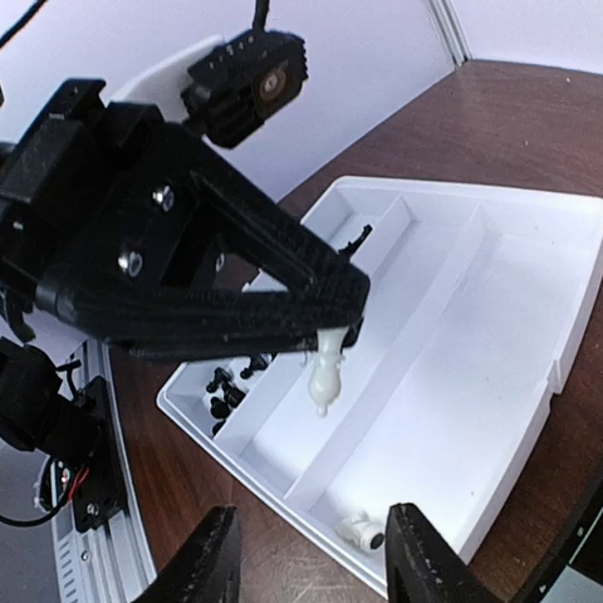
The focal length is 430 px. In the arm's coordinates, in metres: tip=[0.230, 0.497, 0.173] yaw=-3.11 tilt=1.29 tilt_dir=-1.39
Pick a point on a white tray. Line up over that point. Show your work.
White tray: at (485, 273)
Spot straight below the gripper: (451, 586)
Gap right in the image ≈ 0.076 m
Gap up in the image ≈ 0.208 m
Image right, in the arm's axes = (cos(yaw), sin(yaw)) = (cos(-3.11), sin(-3.11)) = (-1.000, -0.032)
Image up, in the arm's axes = (-sin(yaw), cos(yaw)) = (0.032, -1.000)
Move = gap right × image right + gap up × image up = 0.076 × (-1.000, -0.032) + 0.208 × (0.032, -1.000) = (-0.069, -0.210) m
Goal = tip + move = (0.230, 0.497) + (-0.069, -0.210) = (0.161, 0.287) m
Distance to move = √((-0.069)² + (-0.210)²) = 0.221 m
Lined up to begin with (within 0.02 m)? 0.221 ≥ 0.02, so no
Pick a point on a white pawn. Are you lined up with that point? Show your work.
White pawn: at (327, 382)
Spot straight below the gripper: (451, 586)
Gap right in the image ≈ 0.003 m
Gap up in the image ≈ 0.046 m
Image right, in the arm's axes = (cos(yaw), sin(yaw)) = (cos(-3.11), sin(-3.11)) = (-1.000, -0.032)
Image up, in the arm's axes = (-sin(yaw), cos(yaw)) = (0.032, -1.000)
Move = gap right × image right + gap up × image up = 0.003 × (-1.000, -0.032) + 0.046 × (0.032, -1.000) = (-0.002, -0.046) m
Goal = tip + move = (0.230, 0.497) + (-0.002, -0.046) = (0.228, 0.451) m
Distance to move = √((-0.002)² + (-0.046)²) = 0.046 m
Lined up (within 0.02 m)? 0.046 ≥ 0.02, so no
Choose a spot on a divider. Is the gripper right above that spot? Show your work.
Divider: at (313, 483)
Spot straight below the gripper: (451, 586)
Gap right in the image ≈ -0.071 m
Gap up in the image ≈ 0.076 m
Image right, in the arm's axes = (cos(yaw), sin(yaw)) = (cos(-3.11), sin(-3.11)) = (-1.000, -0.032)
Image up, in the arm's axes = (-sin(yaw), cos(yaw)) = (0.032, -1.000)
Move = gap right × image right + gap up × image up = -0.071 × (-1.000, -0.032) + 0.076 × (0.032, -1.000) = (0.073, -0.074) m
Goal = tip + move = (0.230, 0.497) + (0.073, -0.074) = (0.303, 0.423) m
Distance to move = √(0.073² + (-0.074)²) = 0.104 m
Lined up (within 0.02 m)? 0.104 ≥ 0.02, so no
